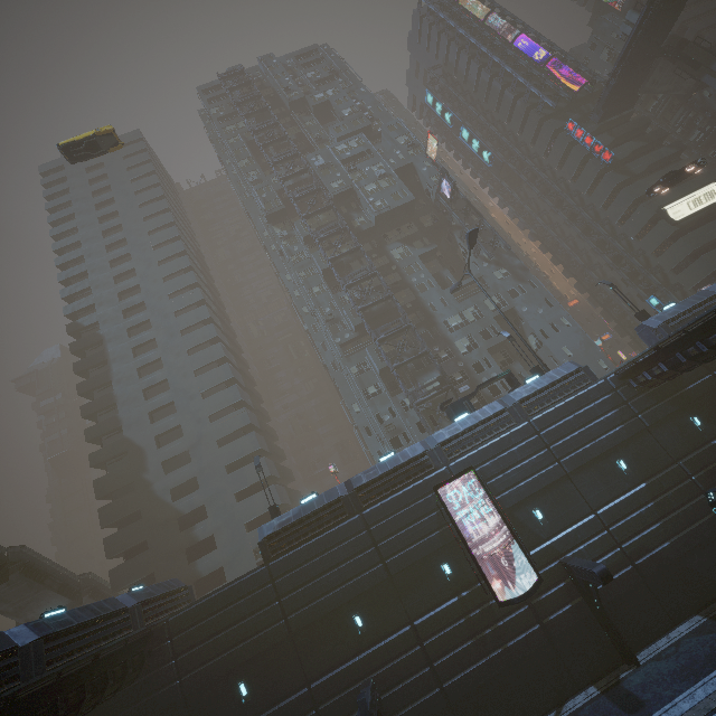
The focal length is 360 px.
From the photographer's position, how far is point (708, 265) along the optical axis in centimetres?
3975

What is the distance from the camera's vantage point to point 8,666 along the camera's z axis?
40.8ft

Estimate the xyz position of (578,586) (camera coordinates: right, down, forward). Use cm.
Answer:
(1147, 1187, 1858)

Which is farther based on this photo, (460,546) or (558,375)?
(558,375)

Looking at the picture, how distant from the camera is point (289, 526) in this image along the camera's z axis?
21453mm

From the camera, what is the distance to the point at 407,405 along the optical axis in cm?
3822

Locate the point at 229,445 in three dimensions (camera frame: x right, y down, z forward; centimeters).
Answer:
(-1347, 924, 3766)

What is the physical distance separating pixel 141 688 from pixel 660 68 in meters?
78.1

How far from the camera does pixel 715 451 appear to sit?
21.2 metres

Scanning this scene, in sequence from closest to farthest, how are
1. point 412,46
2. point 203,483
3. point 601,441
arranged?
point 601,441
point 203,483
point 412,46

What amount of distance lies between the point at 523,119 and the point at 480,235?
22.8 metres

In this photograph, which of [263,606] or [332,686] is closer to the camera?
[332,686]

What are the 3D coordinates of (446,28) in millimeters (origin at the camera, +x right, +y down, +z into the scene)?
(14759, -54672, 59406)

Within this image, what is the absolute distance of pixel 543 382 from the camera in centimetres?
2420

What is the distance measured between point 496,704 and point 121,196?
6954 centimetres

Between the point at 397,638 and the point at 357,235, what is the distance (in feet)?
136

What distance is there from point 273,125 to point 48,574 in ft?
197

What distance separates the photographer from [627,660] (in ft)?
57.2

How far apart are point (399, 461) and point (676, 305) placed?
76.4 feet

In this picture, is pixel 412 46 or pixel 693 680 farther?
pixel 412 46

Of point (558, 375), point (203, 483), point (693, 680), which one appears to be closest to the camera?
point (693, 680)

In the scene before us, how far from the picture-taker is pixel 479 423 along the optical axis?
910 inches

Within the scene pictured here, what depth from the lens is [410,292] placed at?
4391 cm
